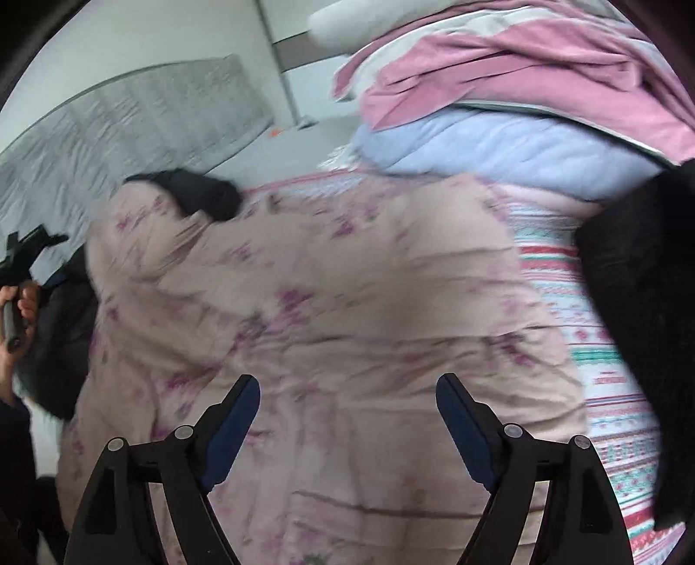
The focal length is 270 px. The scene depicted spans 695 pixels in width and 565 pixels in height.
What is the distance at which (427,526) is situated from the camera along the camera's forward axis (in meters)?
0.118

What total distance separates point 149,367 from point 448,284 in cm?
32.9

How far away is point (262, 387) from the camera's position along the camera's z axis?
21.5 cm

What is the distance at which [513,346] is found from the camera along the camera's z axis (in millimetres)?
185

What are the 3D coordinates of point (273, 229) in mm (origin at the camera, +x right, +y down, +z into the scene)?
(-111, -111, 379)

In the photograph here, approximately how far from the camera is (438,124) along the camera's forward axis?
0.346 meters

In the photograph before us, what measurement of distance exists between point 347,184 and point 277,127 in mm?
1362

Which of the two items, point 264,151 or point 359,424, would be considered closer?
point 359,424

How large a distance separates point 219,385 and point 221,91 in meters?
1.452

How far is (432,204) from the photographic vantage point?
27.6 centimetres

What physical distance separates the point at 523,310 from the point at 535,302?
0.057 ft

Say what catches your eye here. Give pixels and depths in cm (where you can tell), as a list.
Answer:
- pink floral quilt (326, 304): 25.9 cm
- grey headboard (130, 122)
- striped sheet (608, 391)

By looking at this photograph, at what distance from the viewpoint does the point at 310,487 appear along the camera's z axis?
15.2cm

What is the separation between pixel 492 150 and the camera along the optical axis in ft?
1.016

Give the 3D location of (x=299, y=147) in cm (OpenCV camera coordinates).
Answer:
(-17.9, -57.4, 85.7)

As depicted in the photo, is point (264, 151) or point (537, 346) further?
point (264, 151)

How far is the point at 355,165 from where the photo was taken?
536 mm

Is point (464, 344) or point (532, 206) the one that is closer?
point (464, 344)
